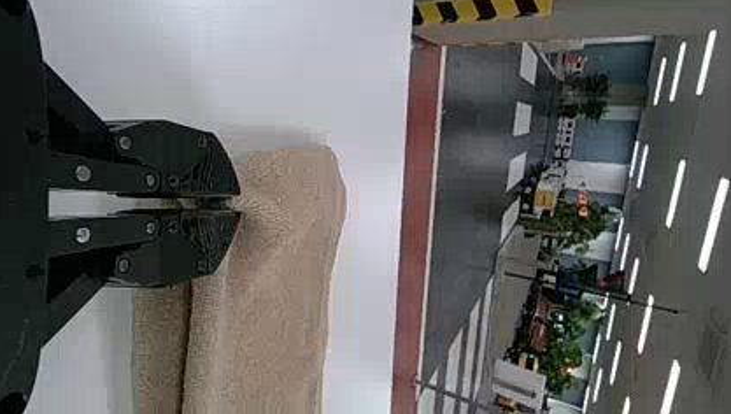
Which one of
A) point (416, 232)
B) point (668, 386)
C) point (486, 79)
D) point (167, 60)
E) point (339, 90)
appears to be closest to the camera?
point (167, 60)

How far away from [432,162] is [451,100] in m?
0.629

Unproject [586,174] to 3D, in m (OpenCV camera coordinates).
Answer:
(8.193, -1.206, 13.961)

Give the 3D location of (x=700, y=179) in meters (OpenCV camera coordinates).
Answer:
(5.247, -0.427, 5.868)

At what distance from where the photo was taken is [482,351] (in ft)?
21.490

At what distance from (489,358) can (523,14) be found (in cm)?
690.5

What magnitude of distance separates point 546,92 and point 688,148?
365.8 cm

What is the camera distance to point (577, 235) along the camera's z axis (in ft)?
26.945

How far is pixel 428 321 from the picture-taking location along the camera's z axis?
3583 mm

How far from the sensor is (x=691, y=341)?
513.2 cm

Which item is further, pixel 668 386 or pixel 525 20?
pixel 668 386

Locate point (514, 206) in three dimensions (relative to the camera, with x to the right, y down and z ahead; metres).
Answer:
(3.028, -0.019, 7.693)

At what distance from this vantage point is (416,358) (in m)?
3.407

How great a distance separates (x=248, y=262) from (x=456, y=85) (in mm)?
3340

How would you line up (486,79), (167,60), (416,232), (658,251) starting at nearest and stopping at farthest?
(167,60)
(416,232)
(486,79)
(658,251)

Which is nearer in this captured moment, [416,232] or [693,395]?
[416,232]

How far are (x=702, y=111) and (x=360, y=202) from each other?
27.402 feet

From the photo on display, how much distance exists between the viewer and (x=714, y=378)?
431.9 cm

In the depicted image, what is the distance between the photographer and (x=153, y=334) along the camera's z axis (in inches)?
8.86

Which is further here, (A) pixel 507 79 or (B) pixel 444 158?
(A) pixel 507 79

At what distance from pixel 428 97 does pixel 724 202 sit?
4635 mm

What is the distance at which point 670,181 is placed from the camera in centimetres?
766.2

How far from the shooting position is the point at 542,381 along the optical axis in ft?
23.228
